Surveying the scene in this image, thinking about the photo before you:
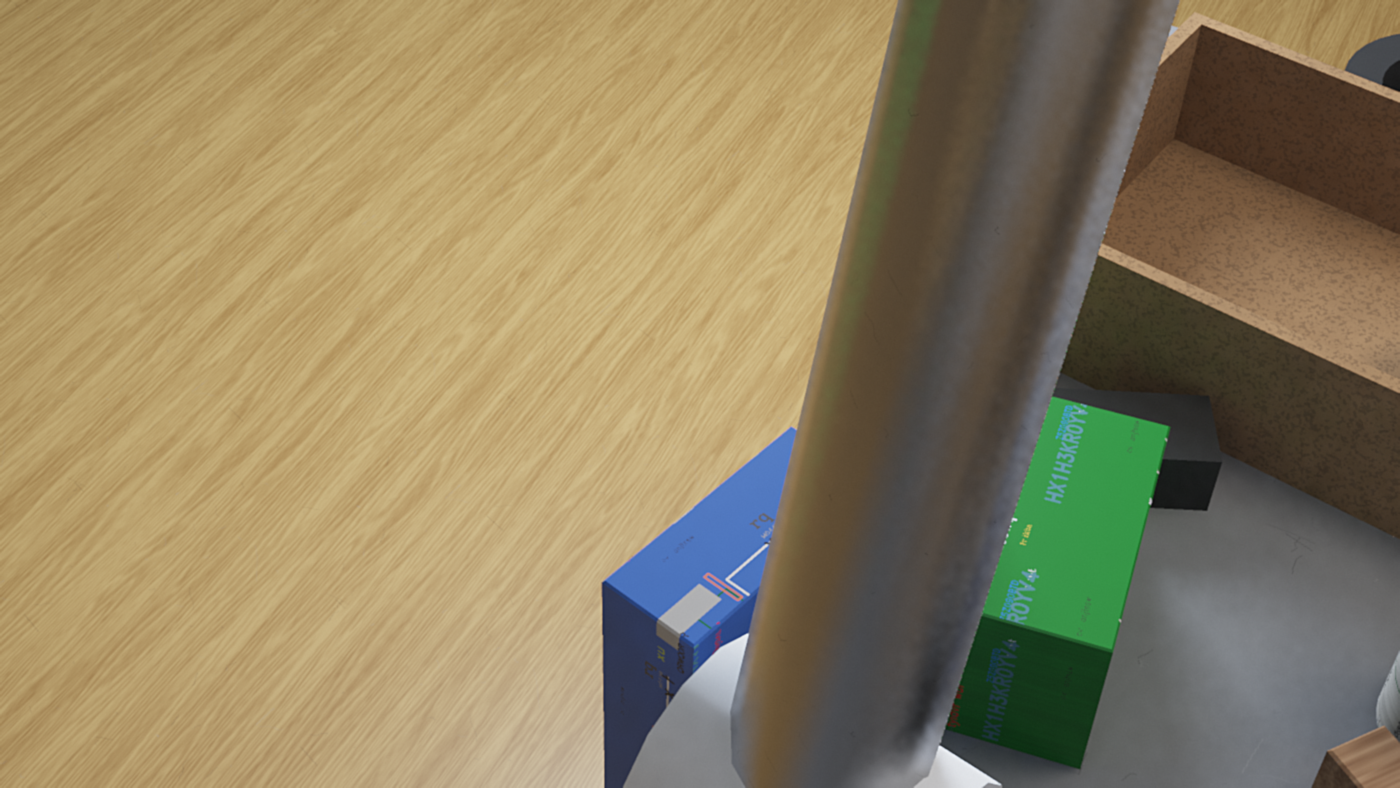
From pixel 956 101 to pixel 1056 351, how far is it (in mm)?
67

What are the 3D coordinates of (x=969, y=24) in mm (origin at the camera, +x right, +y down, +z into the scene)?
(52, -71, 377)

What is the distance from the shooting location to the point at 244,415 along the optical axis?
1838 millimetres

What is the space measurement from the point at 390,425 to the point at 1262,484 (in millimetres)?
1107

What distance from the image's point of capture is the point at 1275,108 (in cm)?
99.1

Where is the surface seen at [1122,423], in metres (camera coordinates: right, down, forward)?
(0.169, 0.012, 0.786)

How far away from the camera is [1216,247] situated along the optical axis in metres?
0.977

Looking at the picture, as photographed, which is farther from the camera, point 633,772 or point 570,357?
point 570,357

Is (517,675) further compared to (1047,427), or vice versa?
(517,675)

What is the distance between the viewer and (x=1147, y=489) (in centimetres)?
76.1

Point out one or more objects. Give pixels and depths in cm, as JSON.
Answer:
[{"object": "box", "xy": [1061, 584], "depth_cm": 72.5}]

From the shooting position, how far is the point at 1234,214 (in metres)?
0.996

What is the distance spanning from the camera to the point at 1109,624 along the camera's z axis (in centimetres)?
71.2

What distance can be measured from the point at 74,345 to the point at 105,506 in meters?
0.221

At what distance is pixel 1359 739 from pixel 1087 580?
0.395 ft

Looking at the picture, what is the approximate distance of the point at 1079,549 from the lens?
738mm

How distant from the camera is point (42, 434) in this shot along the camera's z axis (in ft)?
5.950

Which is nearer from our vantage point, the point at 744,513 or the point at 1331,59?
the point at 744,513
